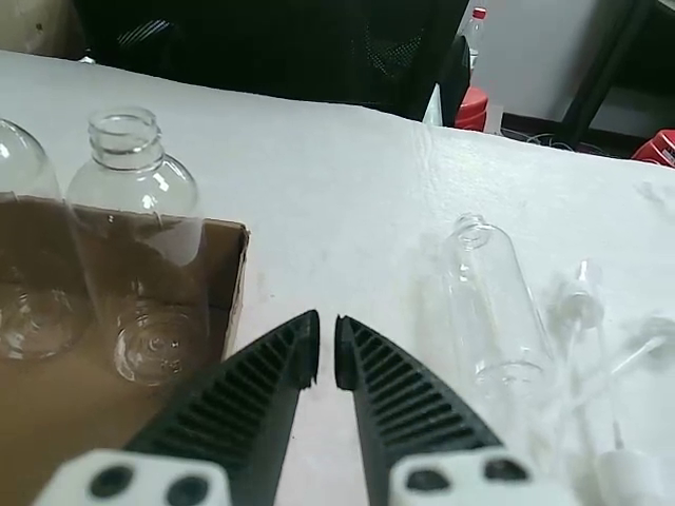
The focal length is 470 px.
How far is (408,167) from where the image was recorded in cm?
36.0

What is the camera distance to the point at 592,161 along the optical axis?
1.374ft

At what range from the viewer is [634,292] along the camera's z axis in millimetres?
300

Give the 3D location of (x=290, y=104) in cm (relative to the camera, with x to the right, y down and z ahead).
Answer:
(-4.7, -12.4, 39.7)

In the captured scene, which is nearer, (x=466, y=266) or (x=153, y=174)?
(x=153, y=174)

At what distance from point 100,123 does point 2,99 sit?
0.26 m

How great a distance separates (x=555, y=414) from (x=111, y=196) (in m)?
0.21

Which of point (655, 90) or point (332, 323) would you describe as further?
point (655, 90)

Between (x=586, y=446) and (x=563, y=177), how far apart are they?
9.35 inches

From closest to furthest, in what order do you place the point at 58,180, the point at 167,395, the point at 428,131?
the point at 167,395 → the point at 58,180 → the point at 428,131

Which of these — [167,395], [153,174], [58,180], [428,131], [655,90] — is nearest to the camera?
[153,174]

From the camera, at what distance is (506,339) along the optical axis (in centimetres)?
25.5

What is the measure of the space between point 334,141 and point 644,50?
1667mm

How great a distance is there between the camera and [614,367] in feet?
0.83

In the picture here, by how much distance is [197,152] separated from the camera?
0.33m

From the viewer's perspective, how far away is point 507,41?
1735mm

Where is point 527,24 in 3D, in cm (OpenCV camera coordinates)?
(64.0, -81.1, 169.0)

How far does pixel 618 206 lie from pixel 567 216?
0.187 ft

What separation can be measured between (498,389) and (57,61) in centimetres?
40.0

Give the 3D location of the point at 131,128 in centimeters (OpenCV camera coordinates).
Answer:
(-6.2, -3.6, 13.7)

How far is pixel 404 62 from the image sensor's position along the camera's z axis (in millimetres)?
522

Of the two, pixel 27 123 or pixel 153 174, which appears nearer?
pixel 153 174

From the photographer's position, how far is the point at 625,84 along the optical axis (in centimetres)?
165.8
